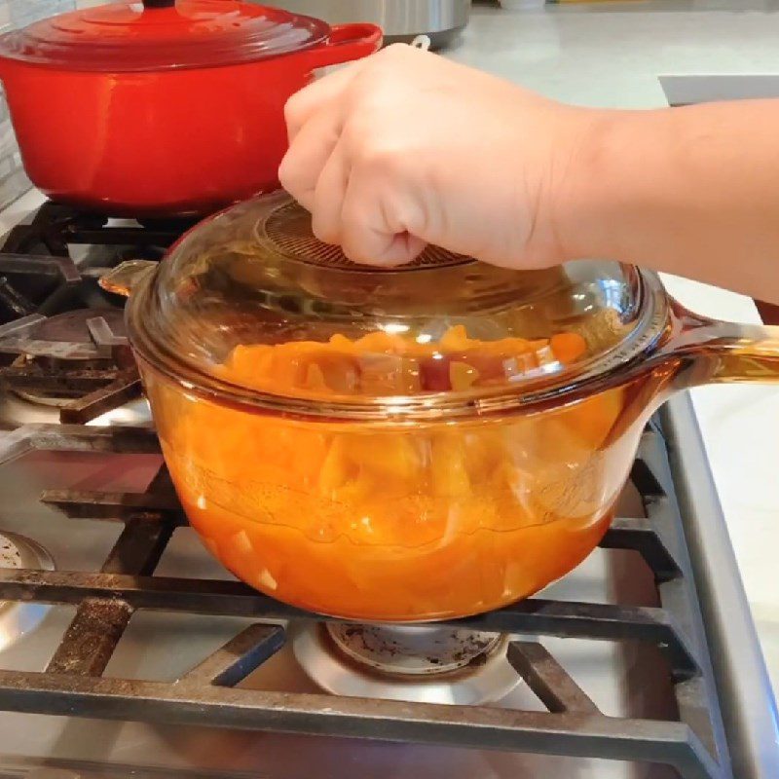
Estimate depth: the burner ring at 403,685.
Options: 13 in | 45 in | 24 in | 86 in
24 in
Depth to the glass lid at 378,320, please.
Options: 12 in | 23 in | 43 in | 81 in
23 in
Would the point at 696,603 be farther from the viewpoint than the glass pot rim at 421,403?
Options: No | Yes
Yes
